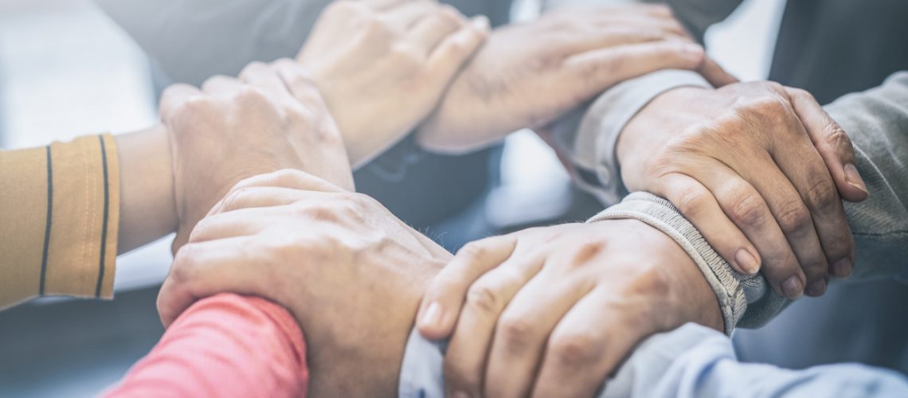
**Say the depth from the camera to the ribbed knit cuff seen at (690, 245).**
around 41.7 centimetres

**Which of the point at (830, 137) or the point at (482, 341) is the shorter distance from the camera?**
the point at (482, 341)

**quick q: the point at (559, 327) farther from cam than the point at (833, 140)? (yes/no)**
no

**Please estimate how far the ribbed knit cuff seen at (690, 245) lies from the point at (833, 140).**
around 10.2 centimetres

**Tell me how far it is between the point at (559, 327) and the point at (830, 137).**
around 19.8 centimetres

